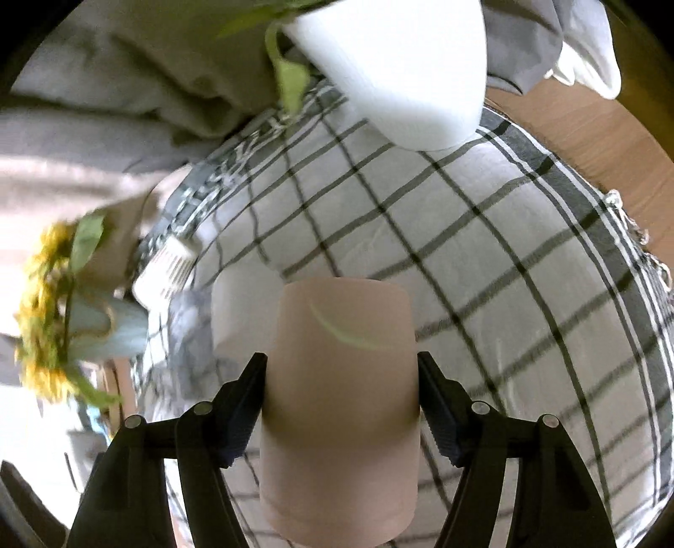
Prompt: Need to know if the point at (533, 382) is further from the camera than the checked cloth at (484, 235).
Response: no

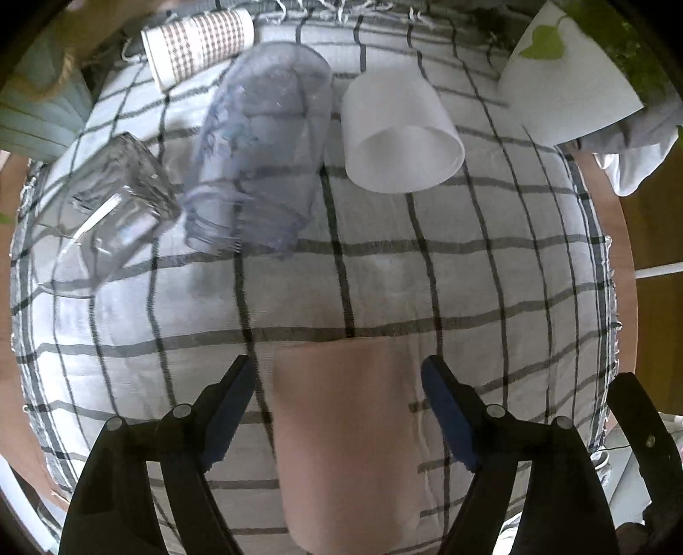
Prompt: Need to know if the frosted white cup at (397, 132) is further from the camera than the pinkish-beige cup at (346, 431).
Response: no

